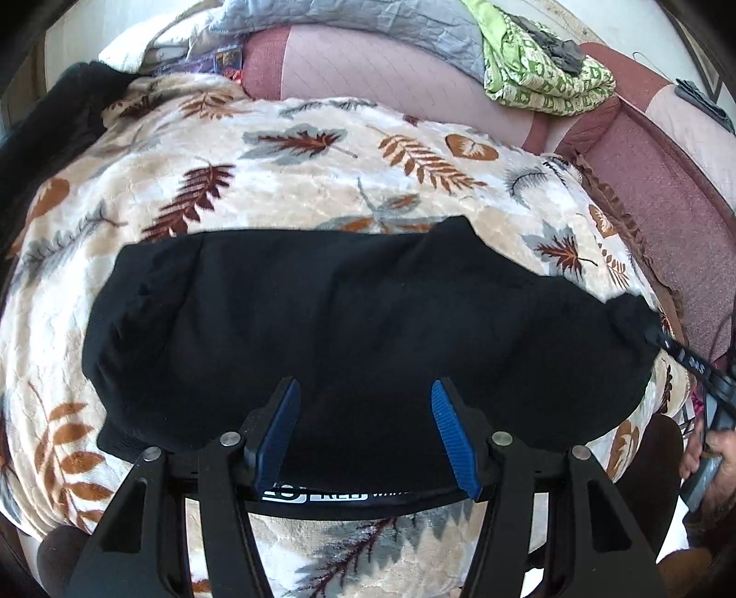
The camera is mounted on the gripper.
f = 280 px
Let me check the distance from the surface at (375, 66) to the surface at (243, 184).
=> Approximately 17.2in.
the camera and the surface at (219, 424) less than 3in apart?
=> no
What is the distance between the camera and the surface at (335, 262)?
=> It's 7.1in away.
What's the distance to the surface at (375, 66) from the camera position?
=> The surface at (375, 66) sits about 16.6in away.
